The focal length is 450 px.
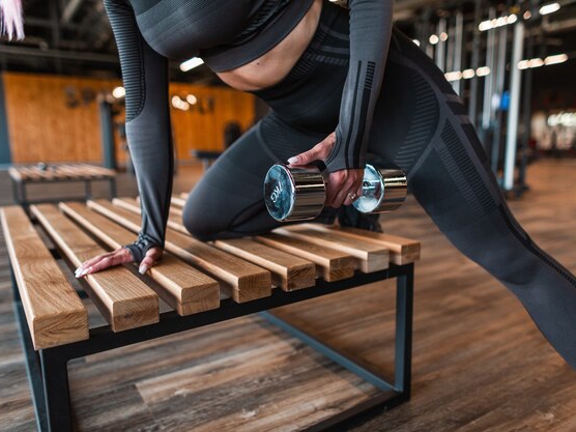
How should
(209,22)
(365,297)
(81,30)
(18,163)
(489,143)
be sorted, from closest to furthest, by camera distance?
(209,22) < (365,297) < (489,143) < (81,30) < (18,163)

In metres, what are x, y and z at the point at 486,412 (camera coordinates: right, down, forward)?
(0.49, 0.48, 1.09)

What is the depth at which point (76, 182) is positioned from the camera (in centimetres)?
720

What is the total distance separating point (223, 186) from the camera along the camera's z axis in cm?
126

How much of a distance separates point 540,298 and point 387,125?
0.47 meters

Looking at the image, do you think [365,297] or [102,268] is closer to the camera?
[102,268]

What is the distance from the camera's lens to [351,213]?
1.35 m

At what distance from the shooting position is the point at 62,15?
34.0 ft

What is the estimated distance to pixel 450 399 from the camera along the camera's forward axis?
1150 millimetres

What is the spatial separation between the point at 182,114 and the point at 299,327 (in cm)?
1400

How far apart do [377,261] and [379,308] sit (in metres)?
0.84

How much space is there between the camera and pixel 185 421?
109 centimetres

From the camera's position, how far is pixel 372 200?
33.4 inches

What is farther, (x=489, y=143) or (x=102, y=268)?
(x=489, y=143)

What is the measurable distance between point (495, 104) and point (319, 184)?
5154 mm

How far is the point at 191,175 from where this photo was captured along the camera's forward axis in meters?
8.11

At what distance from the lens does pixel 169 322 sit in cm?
78

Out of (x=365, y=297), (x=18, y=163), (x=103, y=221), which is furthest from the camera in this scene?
(x=18, y=163)

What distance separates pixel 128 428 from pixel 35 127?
14089 millimetres

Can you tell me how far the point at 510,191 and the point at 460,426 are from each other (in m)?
4.61

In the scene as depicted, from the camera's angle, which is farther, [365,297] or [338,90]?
[365,297]

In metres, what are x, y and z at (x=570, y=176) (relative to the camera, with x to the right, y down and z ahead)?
(5.08, -0.71, 7.92)

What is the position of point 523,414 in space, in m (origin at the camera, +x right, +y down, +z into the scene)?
(0.58, 0.49, 1.08)
